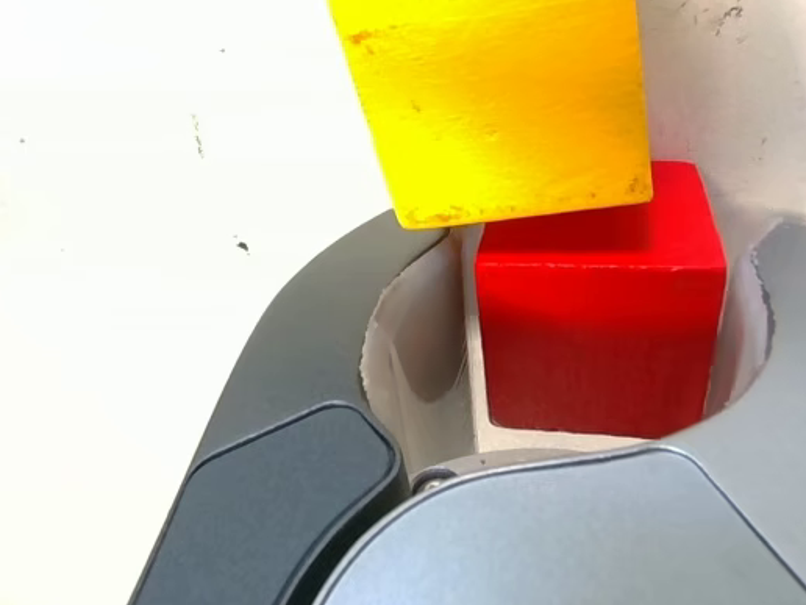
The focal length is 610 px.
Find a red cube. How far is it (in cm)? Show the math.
Position in the image: (602, 300)
Edges: (479, 317), (723, 293)
Size in pixels = sqrt((723 - 479)**2 + (317 - 293)**2) = 245 px
Real size ~ 4.0 cm
Distance from the camera = focal length * real size / size in pixels = 610 * 4.0 / 245 = 10.0 cm
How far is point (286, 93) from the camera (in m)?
0.136
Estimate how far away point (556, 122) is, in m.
0.087
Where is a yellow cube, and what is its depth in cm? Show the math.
Position in the image: (489, 38)
Edges: (355, 82), (639, 48)
Size in pixels = sqrt((639 - 355)**2 + (82 - 48)**2) = 286 px
Real size ~ 4.0 cm
Distance from the camera = focal length * real size / size in pixels = 610 * 4.0 / 286 = 8.5 cm
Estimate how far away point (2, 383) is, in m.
0.220
